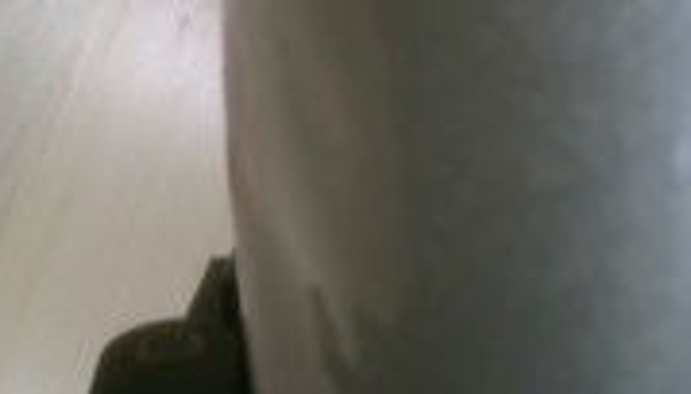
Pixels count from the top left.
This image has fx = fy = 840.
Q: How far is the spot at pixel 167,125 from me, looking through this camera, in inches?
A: 14.0 in
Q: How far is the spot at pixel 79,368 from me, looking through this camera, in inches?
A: 14.3 in
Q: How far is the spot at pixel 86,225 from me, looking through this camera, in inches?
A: 12.6 in
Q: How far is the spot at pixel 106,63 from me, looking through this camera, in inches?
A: 11.4 in
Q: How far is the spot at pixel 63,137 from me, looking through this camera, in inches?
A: 11.0 in
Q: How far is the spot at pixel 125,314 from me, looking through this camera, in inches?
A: 15.3 in
